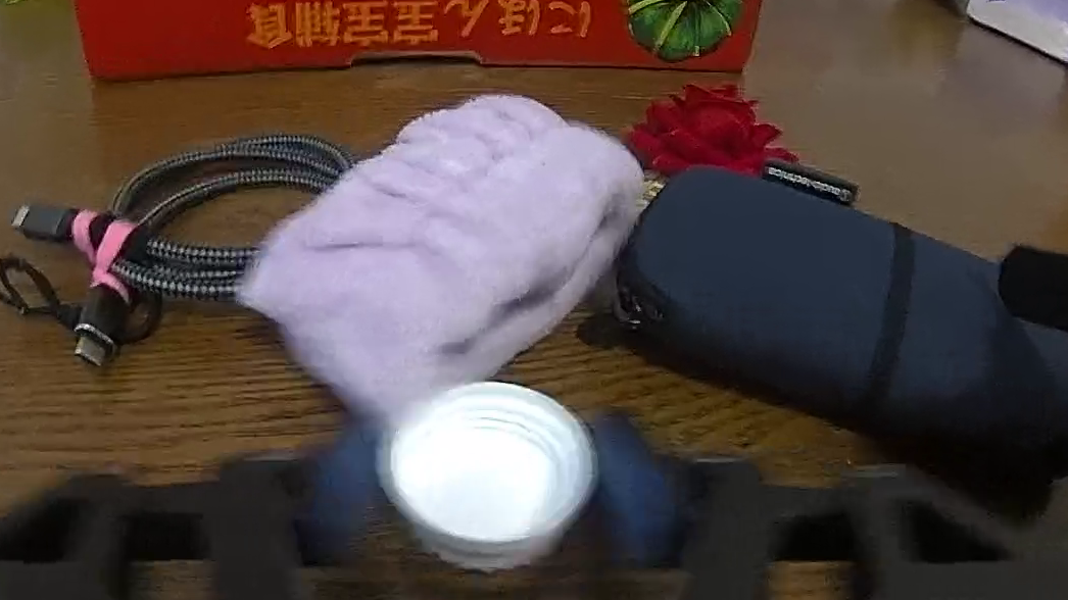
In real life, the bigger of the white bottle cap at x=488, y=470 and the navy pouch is the navy pouch.
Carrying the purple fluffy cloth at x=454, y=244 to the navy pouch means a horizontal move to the right in the frame.
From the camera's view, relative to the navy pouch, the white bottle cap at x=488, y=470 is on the left.
